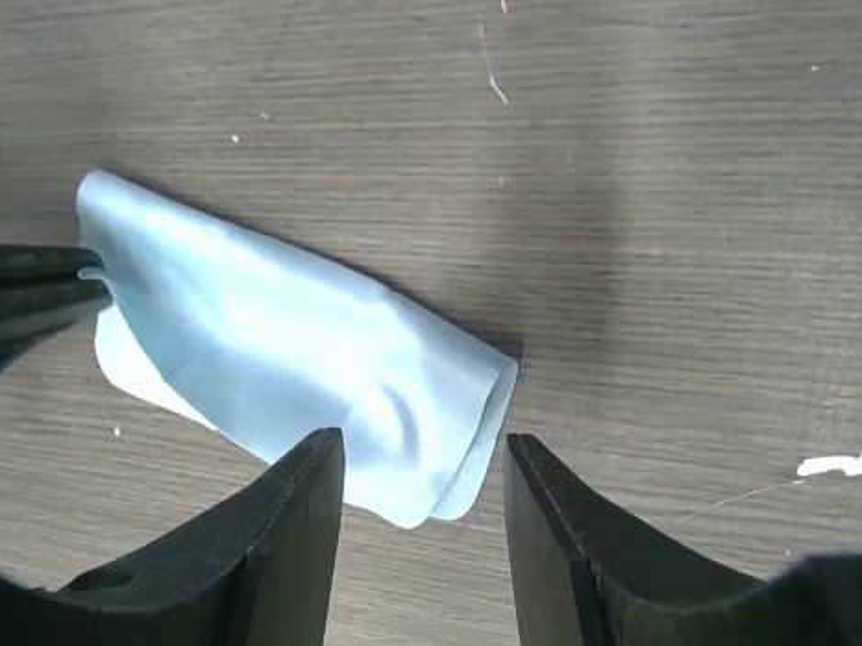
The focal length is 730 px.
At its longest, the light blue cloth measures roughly 133 millimetres.
